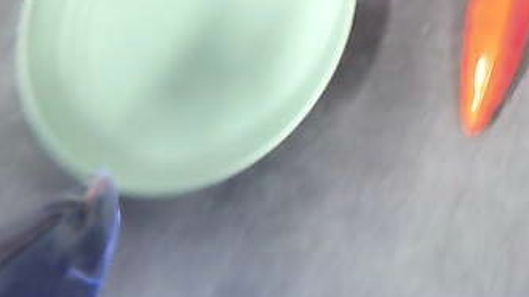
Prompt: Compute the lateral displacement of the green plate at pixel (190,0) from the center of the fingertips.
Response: 9.9 cm left

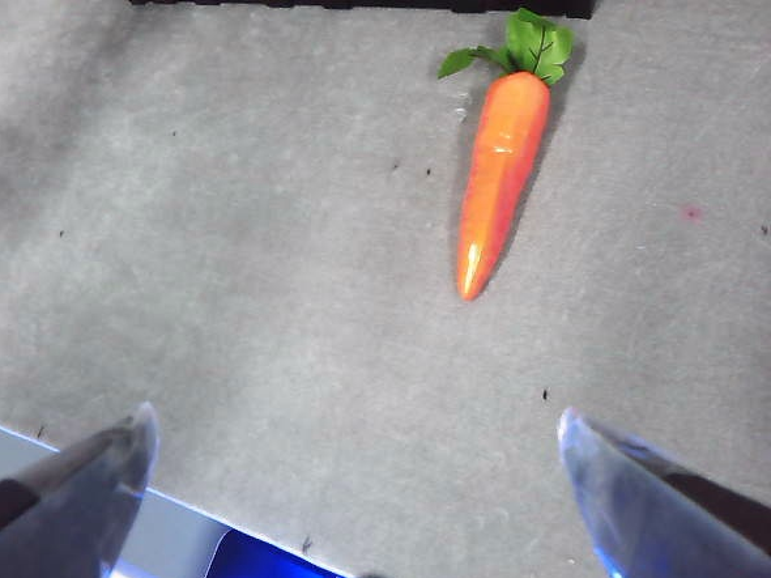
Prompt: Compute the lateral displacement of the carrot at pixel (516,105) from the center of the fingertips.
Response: 9.0 cm right

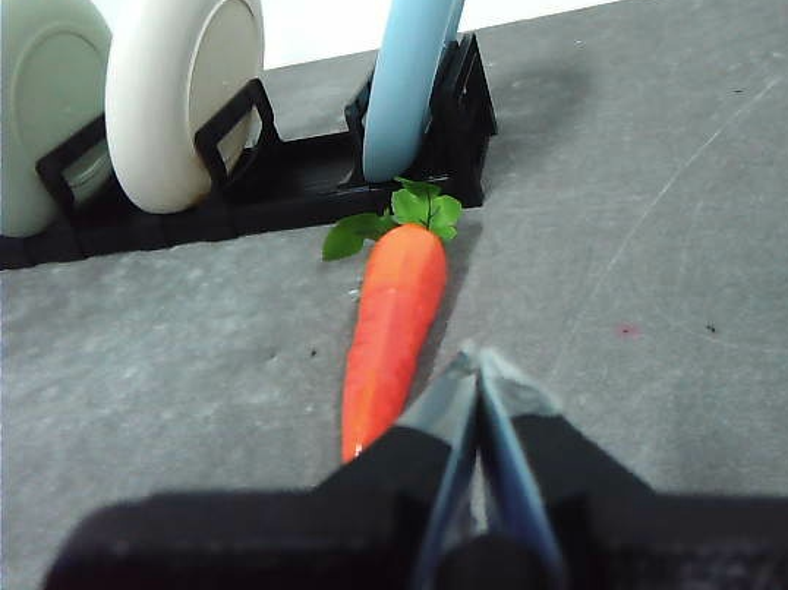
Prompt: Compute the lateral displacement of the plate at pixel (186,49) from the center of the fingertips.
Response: 17.0 cm left

